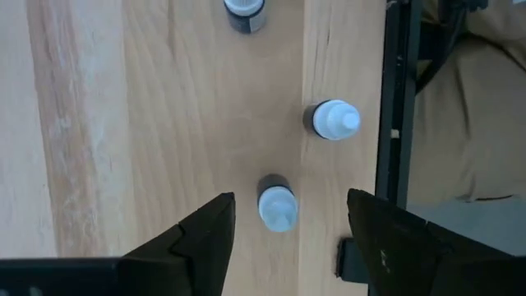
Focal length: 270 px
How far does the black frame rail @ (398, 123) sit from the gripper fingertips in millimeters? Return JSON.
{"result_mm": 89}

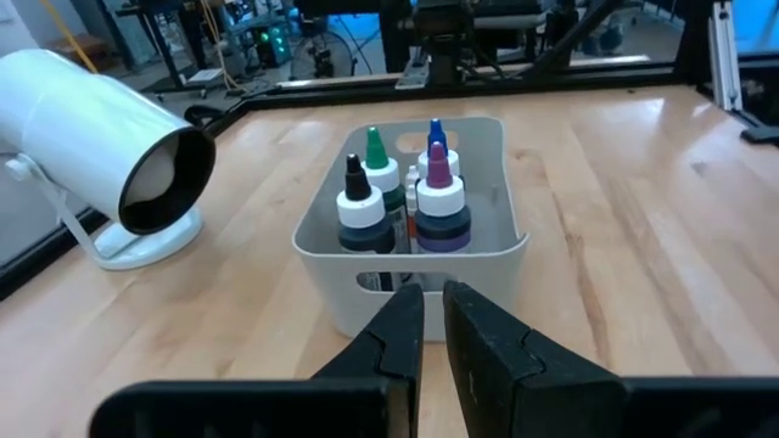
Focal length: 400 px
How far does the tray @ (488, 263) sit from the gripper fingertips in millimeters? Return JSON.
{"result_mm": 108}

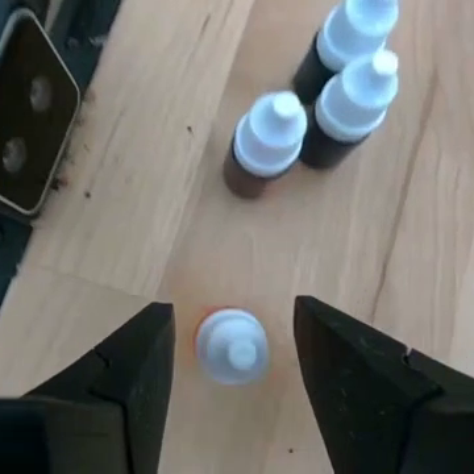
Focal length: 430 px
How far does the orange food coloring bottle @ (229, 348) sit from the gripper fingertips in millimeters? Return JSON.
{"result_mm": 11}

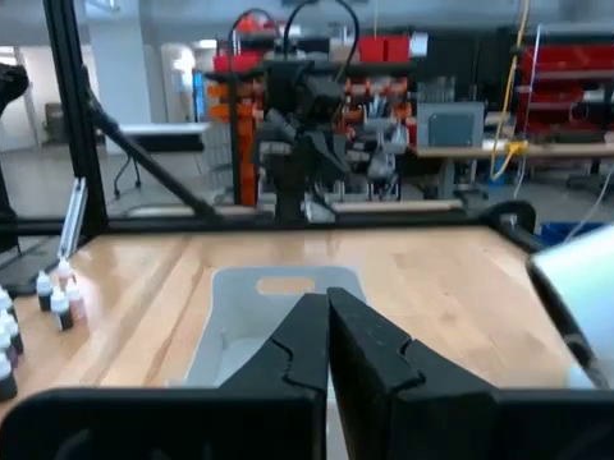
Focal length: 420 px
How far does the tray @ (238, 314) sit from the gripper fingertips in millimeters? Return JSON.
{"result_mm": 324}

